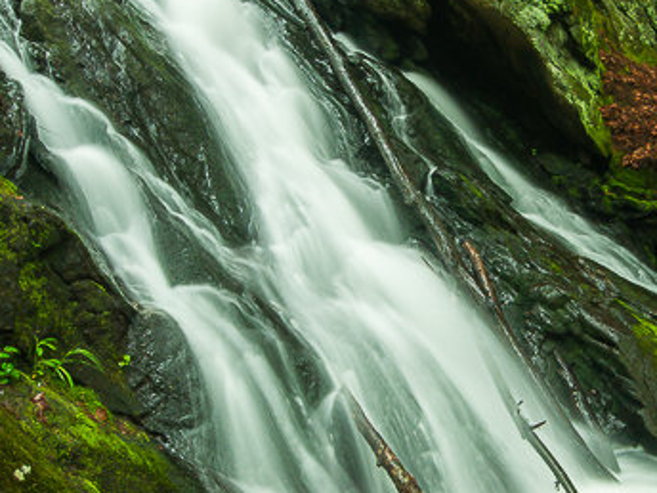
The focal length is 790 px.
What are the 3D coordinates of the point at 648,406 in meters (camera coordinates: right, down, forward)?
(2.98, 1.48, 7.14)

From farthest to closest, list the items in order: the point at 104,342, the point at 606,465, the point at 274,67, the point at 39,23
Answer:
1. the point at 274,67
2. the point at 39,23
3. the point at 606,465
4. the point at 104,342

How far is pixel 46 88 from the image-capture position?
7.74 m

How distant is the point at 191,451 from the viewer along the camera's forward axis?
5.37 meters

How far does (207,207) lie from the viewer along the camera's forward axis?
300 inches

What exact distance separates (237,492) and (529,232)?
4976mm

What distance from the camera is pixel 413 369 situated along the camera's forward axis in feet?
22.5

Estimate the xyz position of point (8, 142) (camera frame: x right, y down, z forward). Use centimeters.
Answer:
(-246, -84, 665)

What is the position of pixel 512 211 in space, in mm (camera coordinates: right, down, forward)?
(2256, -434, 9395)

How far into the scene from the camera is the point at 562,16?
10319 millimetres

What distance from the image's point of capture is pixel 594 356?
7.51m

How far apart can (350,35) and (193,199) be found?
447cm

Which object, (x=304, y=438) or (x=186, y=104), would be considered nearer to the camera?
(x=304, y=438)

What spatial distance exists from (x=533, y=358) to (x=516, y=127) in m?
4.41

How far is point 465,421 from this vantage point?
6700mm

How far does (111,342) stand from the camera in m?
5.49

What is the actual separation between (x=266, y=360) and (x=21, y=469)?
2459mm

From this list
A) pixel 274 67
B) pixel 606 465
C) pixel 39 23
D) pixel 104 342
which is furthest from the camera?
pixel 274 67

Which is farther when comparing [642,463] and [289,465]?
[642,463]

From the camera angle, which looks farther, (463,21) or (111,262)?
(463,21)

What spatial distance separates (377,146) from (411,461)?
4.15 metres

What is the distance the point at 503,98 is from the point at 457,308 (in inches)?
177

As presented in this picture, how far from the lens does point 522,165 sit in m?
10.6
